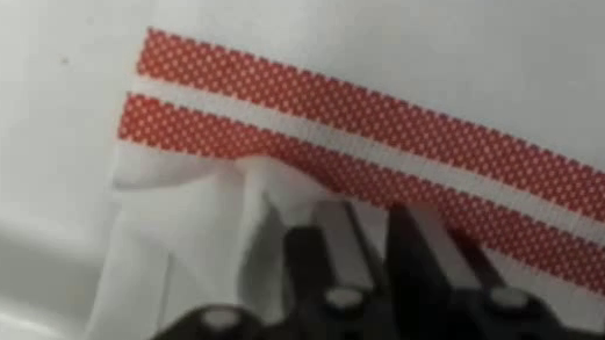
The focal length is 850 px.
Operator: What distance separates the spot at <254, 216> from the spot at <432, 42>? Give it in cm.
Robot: 5.1 centimeters
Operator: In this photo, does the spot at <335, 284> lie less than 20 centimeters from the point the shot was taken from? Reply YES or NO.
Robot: YES
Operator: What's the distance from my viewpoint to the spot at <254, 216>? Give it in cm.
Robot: 17.8 centimeters
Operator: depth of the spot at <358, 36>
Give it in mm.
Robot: 175 millimeters
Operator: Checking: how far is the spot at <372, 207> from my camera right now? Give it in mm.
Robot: 186 millimeters
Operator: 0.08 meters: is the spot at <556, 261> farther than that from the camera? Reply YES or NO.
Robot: YES
